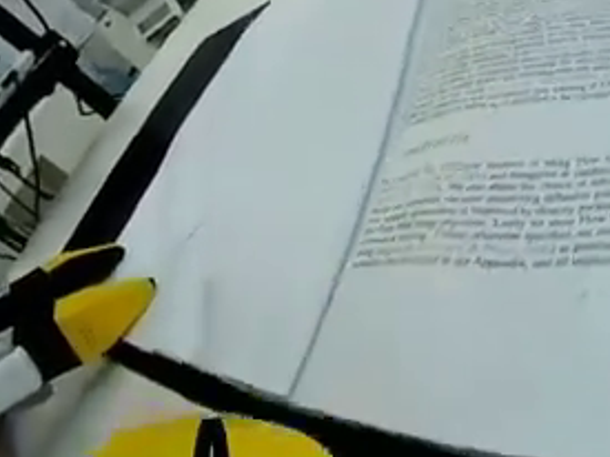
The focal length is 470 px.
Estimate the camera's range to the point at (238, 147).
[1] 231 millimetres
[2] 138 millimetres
1
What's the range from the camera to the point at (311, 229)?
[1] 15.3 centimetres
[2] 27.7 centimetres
1
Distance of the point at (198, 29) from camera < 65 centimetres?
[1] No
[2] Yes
2
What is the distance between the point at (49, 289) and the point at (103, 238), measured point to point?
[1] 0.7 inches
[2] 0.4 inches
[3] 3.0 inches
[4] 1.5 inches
3
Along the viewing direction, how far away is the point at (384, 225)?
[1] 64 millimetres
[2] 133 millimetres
2
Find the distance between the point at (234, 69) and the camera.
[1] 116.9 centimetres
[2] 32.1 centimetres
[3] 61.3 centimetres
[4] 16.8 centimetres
2
